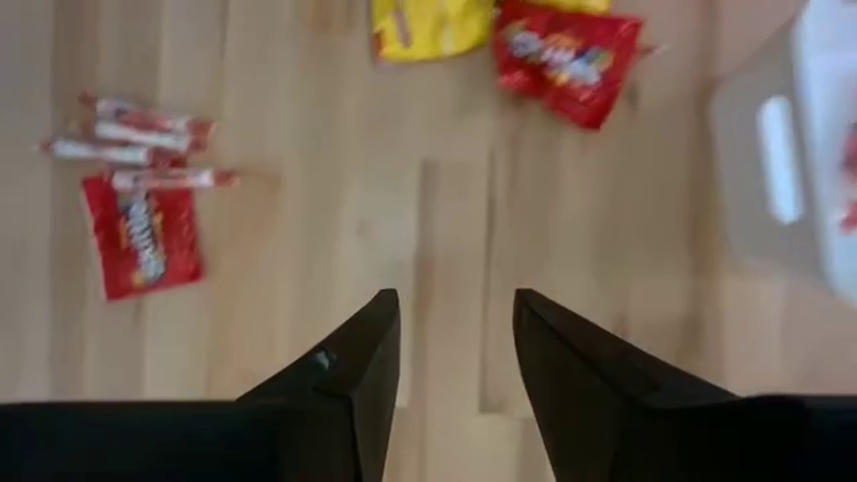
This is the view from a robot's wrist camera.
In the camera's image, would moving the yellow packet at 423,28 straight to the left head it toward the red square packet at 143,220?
yes

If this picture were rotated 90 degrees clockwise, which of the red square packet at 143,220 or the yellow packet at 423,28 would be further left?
the red square packet

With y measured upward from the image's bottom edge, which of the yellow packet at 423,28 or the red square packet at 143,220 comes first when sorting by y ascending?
the red square packet

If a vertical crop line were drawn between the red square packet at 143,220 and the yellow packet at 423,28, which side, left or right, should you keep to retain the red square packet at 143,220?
left

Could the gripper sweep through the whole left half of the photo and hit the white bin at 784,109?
no

